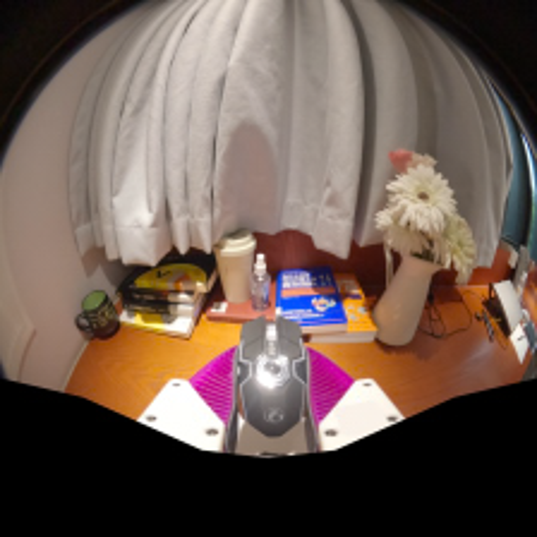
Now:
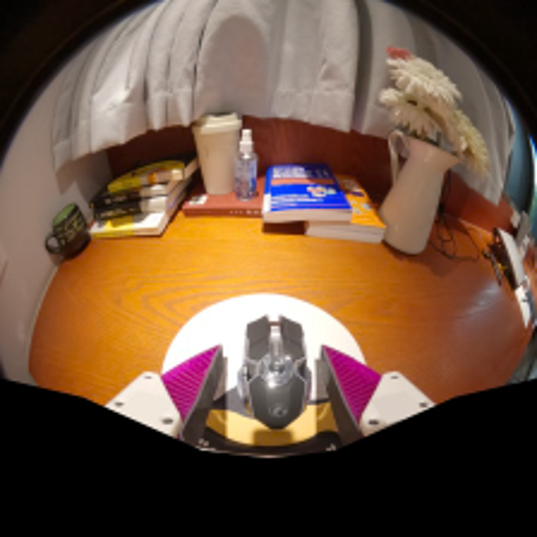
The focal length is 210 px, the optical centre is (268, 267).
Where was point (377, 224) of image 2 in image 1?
[370, 328]
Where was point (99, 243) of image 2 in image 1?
[130, 332]
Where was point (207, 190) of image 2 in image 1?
[226, 298]
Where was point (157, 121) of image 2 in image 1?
[182, 247]
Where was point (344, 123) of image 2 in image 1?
[343, 251]
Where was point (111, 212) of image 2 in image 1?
[140, 307]
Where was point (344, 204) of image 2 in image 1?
[341, 319]
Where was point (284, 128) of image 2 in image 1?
[292, 237]
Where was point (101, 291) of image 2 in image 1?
[140, 380]
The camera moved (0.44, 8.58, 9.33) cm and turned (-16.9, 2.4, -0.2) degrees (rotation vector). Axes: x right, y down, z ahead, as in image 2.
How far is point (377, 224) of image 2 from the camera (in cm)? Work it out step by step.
Match in image 1: (370, 328)
Lens distortion: too large to triangulate
Depth ≈ 33.7 cm
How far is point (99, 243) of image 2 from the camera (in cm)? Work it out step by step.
Match in image 1: (130, 332)
Lens distortion: too large to triangulate
Depth ≈ 33.8 cm
